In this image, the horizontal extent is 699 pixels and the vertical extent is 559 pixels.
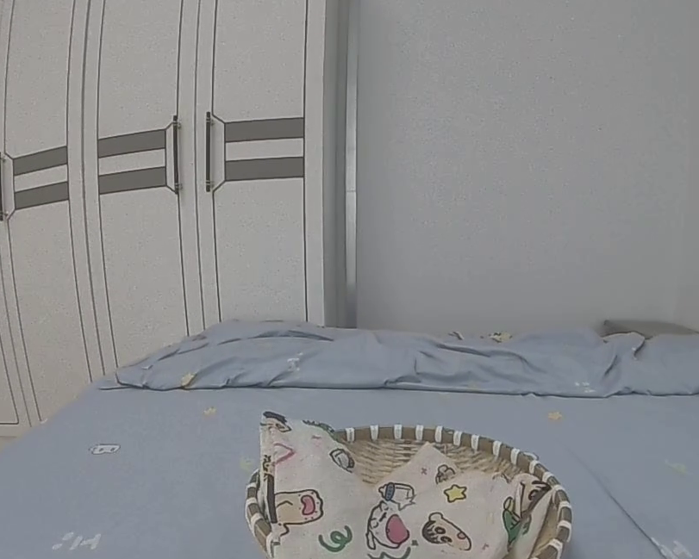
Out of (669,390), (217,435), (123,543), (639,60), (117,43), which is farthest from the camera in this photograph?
(639,60)

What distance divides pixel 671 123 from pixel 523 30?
31.62 inches

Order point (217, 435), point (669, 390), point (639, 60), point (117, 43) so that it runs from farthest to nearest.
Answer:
point (639, 60), point (117, 43), point (669, 390), point (217, 435)

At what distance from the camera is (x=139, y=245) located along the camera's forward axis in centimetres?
141.7

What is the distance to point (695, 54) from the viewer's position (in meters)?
1.718

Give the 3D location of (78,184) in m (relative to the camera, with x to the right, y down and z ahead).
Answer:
(-0.889, -0.350, 1.413)

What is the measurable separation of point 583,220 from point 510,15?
952 mm

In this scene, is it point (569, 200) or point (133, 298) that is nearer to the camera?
point (133, 298)

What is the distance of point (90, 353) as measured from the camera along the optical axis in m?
1.451

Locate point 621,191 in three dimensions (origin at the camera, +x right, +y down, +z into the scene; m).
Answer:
(1.201, -0.455, 1.856)

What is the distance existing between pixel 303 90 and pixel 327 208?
0.369m

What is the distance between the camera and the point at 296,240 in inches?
55.21

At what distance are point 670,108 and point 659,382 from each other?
1656 mm

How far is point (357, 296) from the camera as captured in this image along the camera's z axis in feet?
6.280

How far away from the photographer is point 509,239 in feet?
6.178

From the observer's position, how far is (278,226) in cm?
140.1

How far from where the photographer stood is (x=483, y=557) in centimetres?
27.9

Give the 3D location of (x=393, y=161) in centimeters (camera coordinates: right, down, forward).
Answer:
(17.4, -49.0, 188.2)

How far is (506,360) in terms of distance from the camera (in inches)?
35.38

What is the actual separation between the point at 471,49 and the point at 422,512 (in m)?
1.957

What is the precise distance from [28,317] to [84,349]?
0.838ft

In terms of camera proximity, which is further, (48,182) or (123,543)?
(48,182)

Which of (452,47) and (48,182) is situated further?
(452,47)
